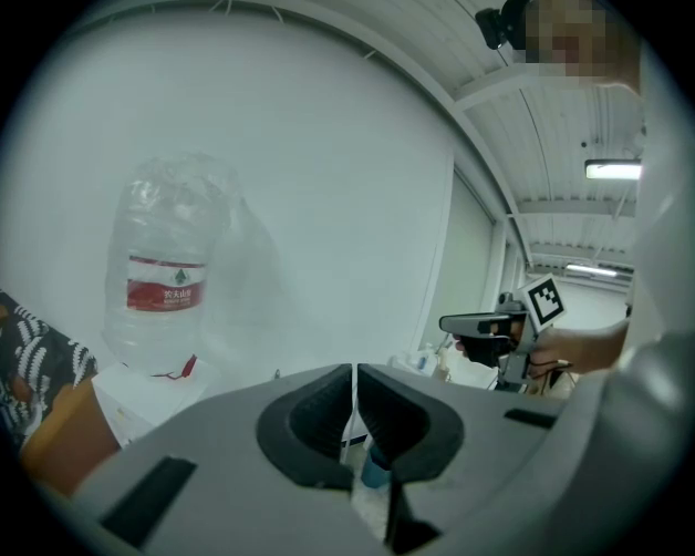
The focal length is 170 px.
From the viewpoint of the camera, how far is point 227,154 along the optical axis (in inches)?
19.00

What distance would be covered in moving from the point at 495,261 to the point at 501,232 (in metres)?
0.478

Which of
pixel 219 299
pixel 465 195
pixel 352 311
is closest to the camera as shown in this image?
pixel 219 299

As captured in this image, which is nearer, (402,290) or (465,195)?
(402,290)

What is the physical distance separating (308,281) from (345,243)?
243 mm

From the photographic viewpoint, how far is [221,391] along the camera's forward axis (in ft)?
1.869

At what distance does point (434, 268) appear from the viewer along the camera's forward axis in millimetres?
1088

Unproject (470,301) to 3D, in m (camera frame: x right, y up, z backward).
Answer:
(1.528, -0.299, -1.775)

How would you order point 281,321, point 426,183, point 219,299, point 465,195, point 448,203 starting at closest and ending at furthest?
1. point 219,299
2. point 281,321
3. point 426,183
4. point 448,203
5. point 465,195

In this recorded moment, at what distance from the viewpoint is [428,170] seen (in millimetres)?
946

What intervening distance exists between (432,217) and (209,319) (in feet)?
4.334

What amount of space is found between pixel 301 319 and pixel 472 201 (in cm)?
210.0

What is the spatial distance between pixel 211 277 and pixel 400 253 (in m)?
0.898

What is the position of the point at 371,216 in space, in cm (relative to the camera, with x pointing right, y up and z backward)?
(11.7, 30.6, -79.5)

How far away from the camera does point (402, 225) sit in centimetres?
89.4

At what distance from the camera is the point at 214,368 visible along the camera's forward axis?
555 millimetres

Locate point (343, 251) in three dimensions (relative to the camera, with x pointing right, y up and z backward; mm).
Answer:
(-18, 119, -756)

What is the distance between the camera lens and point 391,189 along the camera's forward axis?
2.725 ft

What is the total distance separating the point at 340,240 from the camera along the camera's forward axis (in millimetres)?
741

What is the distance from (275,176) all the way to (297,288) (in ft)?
1.524

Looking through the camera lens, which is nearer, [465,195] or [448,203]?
[448,203]

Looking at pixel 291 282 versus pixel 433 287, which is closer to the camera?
pixel 291 282

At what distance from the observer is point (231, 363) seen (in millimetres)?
587
